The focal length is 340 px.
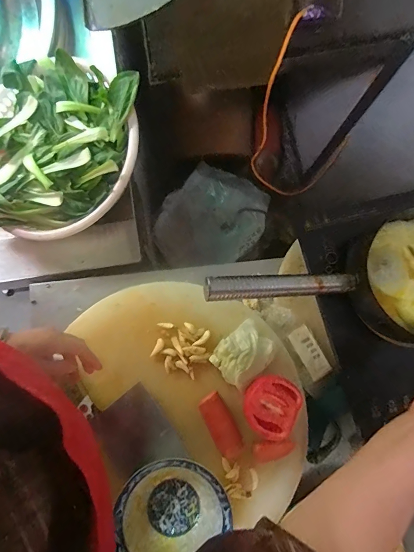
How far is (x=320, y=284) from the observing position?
47.4 cm

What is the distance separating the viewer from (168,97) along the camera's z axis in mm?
995

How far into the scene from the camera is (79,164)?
0.539 m

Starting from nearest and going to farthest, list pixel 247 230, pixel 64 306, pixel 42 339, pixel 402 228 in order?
pixel 42 339, pixel 402 228, pixel 64 306, pixel 247 230

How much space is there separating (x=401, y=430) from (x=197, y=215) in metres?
0.857

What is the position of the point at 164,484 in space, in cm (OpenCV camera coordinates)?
(-6.1, 29.4, 49.6)

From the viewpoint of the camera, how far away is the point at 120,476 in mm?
490

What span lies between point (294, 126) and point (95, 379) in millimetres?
1294

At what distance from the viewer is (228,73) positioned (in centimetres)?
67.2

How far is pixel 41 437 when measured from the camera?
22.9 centimetres

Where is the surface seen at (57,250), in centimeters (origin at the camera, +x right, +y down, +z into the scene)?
(-26.7, -4.5, 60.6)

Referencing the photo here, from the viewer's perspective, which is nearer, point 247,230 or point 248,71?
point 248,71

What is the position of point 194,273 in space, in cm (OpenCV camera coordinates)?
(-2.2, -0.6, 60.7)

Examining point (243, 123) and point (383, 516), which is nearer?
point (383, 516)

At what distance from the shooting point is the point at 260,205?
1116 mm

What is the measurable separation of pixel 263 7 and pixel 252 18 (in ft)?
0.073

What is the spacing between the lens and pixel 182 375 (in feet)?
1.722

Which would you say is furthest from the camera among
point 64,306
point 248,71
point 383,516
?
point 248,71

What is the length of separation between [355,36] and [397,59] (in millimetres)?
149

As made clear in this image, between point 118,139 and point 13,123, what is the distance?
185 millimetres

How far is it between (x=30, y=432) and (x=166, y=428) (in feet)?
1.047

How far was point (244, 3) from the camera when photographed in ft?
1.794

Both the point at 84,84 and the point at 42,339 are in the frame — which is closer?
the point at 42,339
